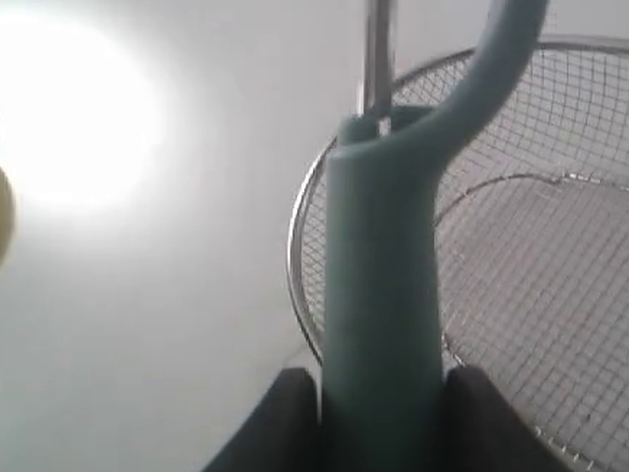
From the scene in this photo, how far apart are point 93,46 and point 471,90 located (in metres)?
0.64

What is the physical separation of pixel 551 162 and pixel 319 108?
185 mm

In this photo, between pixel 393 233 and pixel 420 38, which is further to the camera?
pixel 420 38

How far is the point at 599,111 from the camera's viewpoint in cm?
34.5

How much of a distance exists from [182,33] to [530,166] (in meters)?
0.37

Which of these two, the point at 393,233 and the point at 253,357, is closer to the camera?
the point at 393,233

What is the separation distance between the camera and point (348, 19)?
0.52 metres

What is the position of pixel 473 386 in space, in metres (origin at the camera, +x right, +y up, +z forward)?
(0.024, -0.023, 0.106)

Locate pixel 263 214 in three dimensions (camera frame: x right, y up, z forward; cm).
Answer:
(-3.4, 1.4, 47.9)

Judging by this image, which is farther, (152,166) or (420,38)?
(152,166)

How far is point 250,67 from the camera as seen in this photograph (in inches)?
21.94

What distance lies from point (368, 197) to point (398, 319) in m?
0.02

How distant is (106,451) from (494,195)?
285mm

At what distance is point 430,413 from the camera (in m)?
0.10

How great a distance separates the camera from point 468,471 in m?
0.09

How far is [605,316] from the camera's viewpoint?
0.33 m

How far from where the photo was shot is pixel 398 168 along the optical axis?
0.11m

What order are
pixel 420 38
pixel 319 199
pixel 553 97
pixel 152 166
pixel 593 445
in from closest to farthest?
pixel 593 445 < pixel 553 97 < pixel 319 199 < pixel 420 38 < pixel 152 166

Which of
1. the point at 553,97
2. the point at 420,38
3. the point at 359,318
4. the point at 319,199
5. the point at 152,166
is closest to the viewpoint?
the point at 359,318

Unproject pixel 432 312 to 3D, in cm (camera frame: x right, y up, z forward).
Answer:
(1.8, -1.2, 10.6)

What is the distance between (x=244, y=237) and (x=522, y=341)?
20.8 centimetres

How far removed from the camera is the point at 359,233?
106 mm

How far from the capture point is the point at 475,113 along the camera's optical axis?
0.11 metres
